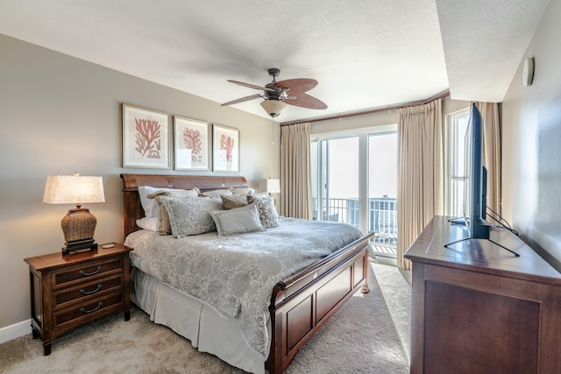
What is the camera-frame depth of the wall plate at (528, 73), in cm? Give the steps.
Opposite edges: (529, 57), (526, 86)
Physical size across the view ≈ 17.7 cm
Size in pixels = √((529 - 526)² + (86 - 57)²) = 29 px
Focal length ≈ 260 px
Depth = focal length × physical size / size in pixels = 260 × 17.7 / 29 = 158.7 cm
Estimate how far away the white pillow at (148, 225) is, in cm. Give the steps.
Opposite edges: (136, 224), (158, 224)
Physical size across the view ≈ 24.4 cm
Size in pixels = 158 - 136 = 22 px
Depth = focal length × physical size / size in pixels = 260 × 24.4 / 22 = 288.4 cm
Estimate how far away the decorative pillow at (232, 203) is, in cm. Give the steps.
Opposite edges: (222, 203), (247, 198)
Physical size across the view ≈ 30.5 cm
Size in pixels = √((247 - 222)² + (203 - 198)²) = 25 px
Depth = focal length × physical size / size in pixels = 260 × 30.5 / 25 = 317.2 cm
